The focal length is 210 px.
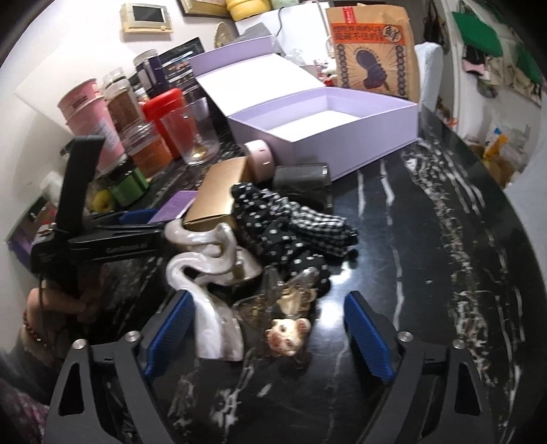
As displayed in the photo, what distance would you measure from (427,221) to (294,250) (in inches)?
4.88

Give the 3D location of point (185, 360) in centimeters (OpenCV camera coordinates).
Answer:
(-6.0, 9.1, 12.1)

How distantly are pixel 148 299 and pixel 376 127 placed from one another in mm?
300

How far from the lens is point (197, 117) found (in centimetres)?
29.1

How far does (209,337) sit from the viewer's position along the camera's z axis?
10.1 cm

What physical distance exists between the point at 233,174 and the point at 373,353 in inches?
7.37

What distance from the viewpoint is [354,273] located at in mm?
137

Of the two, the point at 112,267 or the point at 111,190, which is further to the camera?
the point at 111,190

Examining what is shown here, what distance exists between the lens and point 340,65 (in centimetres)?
28.9

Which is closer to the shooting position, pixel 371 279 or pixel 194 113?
pixel 371 279

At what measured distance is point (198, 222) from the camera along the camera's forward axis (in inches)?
6.47

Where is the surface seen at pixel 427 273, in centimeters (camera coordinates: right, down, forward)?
(11.3, 2.9, 11.7)

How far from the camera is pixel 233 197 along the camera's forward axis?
0.16 meters

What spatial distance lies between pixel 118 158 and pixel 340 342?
40.4 cm

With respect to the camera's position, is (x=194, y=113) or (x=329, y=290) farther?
(x=194, y=113)

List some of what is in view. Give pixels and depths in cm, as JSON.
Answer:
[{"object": "black marble table", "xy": [427, 239], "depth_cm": 13.4}]

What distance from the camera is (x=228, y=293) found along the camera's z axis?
6.04 inches

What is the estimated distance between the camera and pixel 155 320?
0.08 m
